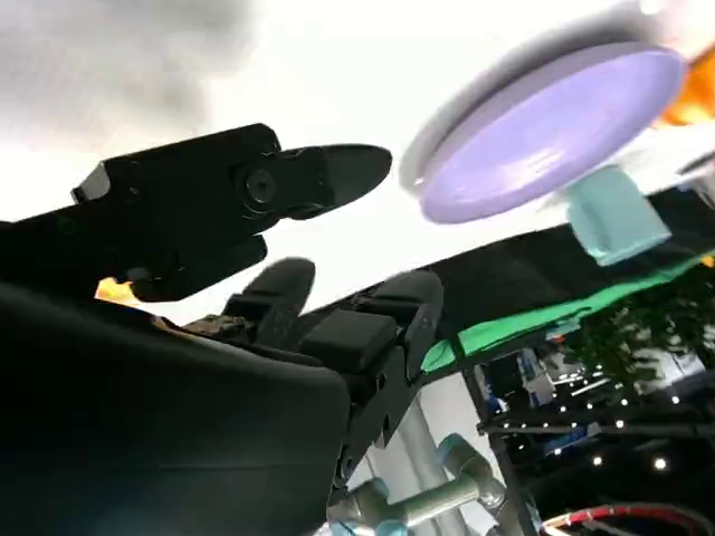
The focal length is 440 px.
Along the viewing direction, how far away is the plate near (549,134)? About 13.8 in.
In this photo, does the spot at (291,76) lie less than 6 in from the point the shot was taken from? no
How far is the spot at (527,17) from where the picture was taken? It's roughly 8.7 in from the lens.
